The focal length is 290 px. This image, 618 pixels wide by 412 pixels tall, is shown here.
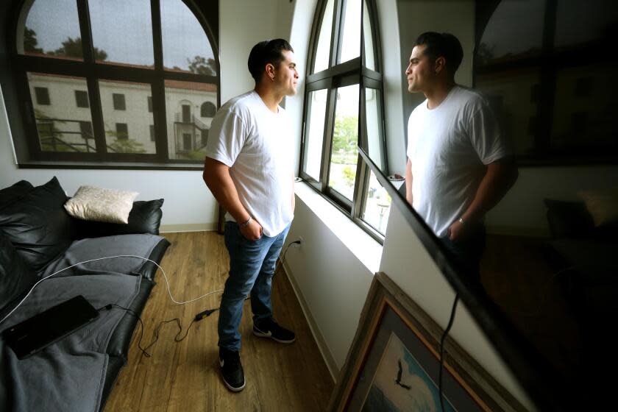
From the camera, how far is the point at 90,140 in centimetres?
294

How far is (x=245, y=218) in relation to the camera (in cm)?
126

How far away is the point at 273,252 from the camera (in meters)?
1.58

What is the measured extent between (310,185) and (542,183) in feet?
7.93

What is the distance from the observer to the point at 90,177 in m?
2.91

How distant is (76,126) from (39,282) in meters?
1.90

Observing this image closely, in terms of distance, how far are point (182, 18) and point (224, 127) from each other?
2.41 meters

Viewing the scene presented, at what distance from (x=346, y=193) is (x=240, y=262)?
975mm

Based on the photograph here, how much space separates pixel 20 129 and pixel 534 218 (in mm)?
3941

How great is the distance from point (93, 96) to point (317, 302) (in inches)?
114

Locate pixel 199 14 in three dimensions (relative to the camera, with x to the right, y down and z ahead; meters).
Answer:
(-1.08, -1.88, 2.86)

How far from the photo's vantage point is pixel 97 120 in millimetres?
2893

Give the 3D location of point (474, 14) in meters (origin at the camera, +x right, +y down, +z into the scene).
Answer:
(0.18, -0.21, 0.31)

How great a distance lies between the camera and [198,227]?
333 centimetres

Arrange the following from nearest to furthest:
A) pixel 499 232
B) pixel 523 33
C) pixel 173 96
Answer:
pixel 523 33 < pixel 499 232 < pixel 173 96

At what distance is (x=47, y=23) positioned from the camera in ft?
8.54

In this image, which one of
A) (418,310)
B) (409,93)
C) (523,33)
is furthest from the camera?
(418,310)

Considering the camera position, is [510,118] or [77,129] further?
[77,129]

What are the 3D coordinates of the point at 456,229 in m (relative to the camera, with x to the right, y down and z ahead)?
(0.19, 0.03, 0.38)

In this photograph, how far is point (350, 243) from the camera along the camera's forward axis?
143 centimetres

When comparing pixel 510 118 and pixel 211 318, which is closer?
pixel 510 118

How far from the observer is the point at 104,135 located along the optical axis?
2953mm

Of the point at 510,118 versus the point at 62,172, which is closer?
the point at 510,118
